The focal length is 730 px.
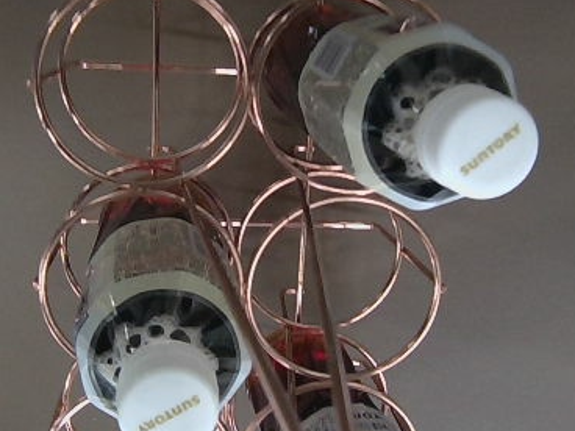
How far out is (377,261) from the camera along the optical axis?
453 mm

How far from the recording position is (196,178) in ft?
1.48

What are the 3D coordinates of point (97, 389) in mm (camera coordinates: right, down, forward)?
(-73, 67, 277)

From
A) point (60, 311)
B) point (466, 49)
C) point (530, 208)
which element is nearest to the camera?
point (466, 49)

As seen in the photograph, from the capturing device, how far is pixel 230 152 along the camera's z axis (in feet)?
1.46

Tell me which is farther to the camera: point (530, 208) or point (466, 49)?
point (530, 208)

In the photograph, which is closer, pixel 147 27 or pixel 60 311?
pixel 147 27

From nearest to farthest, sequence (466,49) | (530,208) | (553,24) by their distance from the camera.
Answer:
(466,49)
(553,24)
(530,208)

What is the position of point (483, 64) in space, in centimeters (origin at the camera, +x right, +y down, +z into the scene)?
(6.8, -5.3, 25.6)

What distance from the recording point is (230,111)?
0.43 m

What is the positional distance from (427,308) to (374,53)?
23.0 cm

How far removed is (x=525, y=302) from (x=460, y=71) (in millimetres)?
237

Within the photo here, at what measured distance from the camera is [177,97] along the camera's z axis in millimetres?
439

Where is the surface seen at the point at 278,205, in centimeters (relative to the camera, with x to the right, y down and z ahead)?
(-0.5, -0.6, 45.1)

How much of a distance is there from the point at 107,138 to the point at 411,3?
200 mm

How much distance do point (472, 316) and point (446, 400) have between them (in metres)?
0.06

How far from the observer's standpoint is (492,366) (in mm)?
463

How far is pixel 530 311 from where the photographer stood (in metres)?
0.45

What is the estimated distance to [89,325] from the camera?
10.90 inches

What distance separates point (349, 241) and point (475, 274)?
7.8cm

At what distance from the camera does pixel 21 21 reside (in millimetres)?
437

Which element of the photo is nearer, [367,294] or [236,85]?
[236,85]

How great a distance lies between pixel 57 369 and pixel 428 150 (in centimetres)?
35.6
